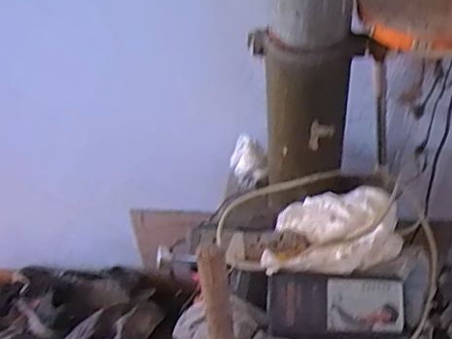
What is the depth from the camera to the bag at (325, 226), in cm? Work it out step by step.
Edges: (259, 261), (401, 235)
Real size across the view: about 24.6 cm
Size in pixels = sqrt((401 - 259)^2 + (261 - 235)^2) = 144 px
Focal length: about 540 px
Distance = focal length * real size / size in pixels = 540 * 24.6 / 144 = 92.2 cm
